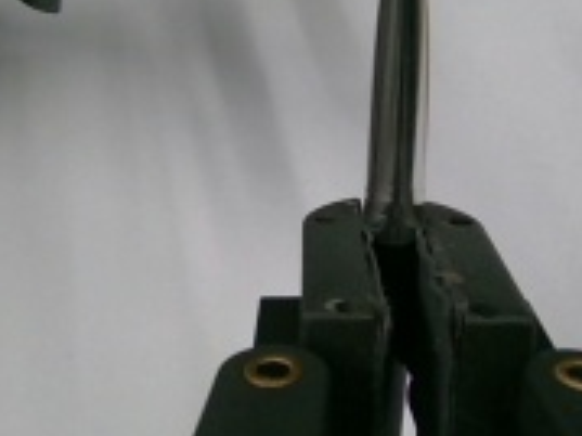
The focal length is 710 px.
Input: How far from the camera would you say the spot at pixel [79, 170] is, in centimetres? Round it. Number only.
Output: 33
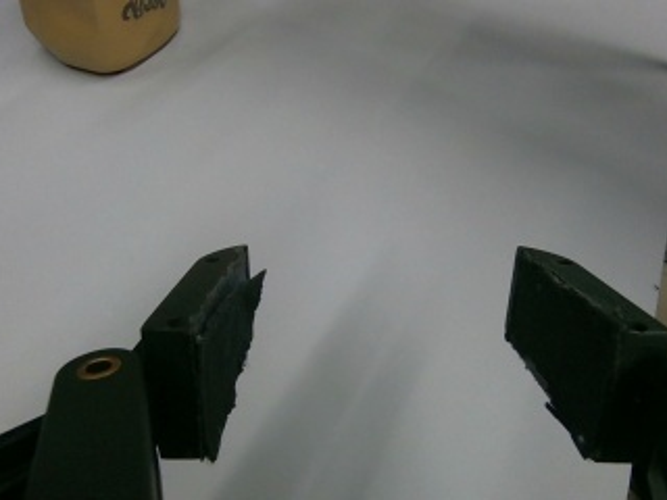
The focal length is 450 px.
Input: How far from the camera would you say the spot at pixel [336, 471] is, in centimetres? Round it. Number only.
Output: 17
